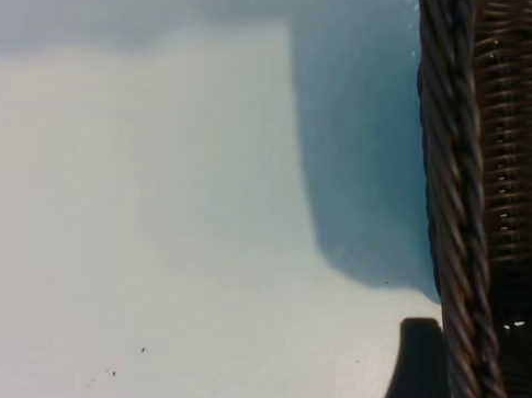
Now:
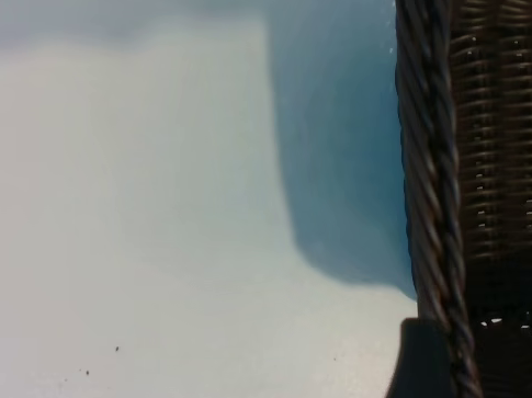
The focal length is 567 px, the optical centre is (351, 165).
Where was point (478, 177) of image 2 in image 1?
[501, 180]
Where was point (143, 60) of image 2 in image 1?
[170, 65]
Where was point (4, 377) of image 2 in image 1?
[36, 375]
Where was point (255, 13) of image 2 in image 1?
[278, 18]
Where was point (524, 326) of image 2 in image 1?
out of view
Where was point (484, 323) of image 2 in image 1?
[507, 327]
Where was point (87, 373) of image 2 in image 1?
[115, 371]
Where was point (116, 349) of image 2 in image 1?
[144, 348]
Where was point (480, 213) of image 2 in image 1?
[503, 216]
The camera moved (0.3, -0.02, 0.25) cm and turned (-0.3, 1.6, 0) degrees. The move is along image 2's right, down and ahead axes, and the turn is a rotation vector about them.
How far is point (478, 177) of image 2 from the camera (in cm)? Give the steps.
Match in image 1: (501, 180)
Lens distortion: small
With the camera's turn undone = (501, 180) rotated by (0.3, -1.6, 0) degrees = (484, 177)
Disparity in x = 484 - 478 = 6 px, too small to triangulate
Depth by eye ~ 28.7 cm
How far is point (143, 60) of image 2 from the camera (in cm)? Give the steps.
Match in image 1: (170, 65)
Lens distortion: small
With the camera's turn undone = (170, 65) rotated by (0.3, -1.6, 0) degrees = (152, 61)
Disparity in x = 152 - 143 = 9 px, too small to triangulate
Depth by eye ~ 25.6 cm
